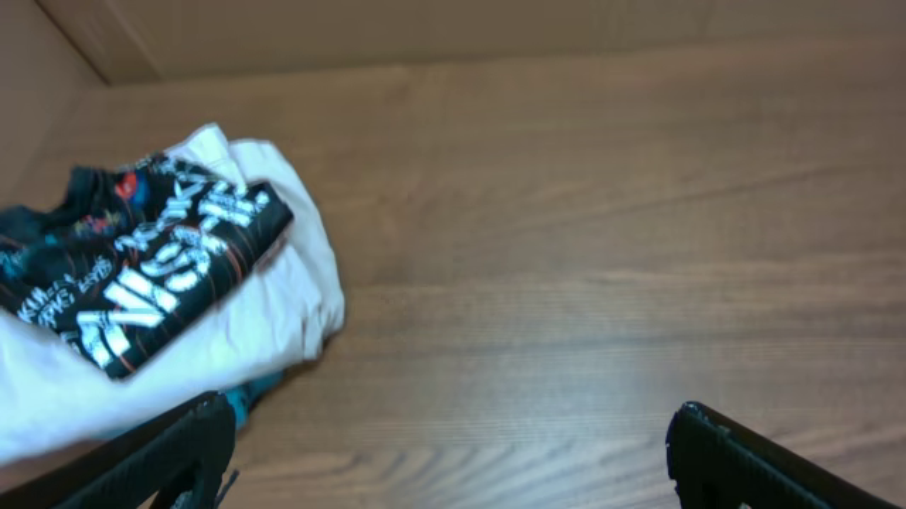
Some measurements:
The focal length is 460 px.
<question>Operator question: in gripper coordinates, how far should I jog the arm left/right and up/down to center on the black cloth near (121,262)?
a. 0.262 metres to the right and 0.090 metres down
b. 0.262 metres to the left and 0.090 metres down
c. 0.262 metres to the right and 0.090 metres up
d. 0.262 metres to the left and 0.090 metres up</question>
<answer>b.</answer>
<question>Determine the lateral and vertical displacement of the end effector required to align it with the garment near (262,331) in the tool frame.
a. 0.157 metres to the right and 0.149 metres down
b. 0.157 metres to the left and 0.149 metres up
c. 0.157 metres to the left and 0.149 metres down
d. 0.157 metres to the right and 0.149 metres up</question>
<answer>c.</answer>
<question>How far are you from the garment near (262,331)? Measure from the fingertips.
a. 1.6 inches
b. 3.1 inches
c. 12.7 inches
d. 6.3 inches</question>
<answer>c.</answer>
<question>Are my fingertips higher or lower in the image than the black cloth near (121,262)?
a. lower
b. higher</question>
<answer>a.</answer>
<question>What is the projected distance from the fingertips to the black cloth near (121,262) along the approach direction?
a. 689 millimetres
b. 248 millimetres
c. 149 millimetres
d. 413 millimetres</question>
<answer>b.</answer>
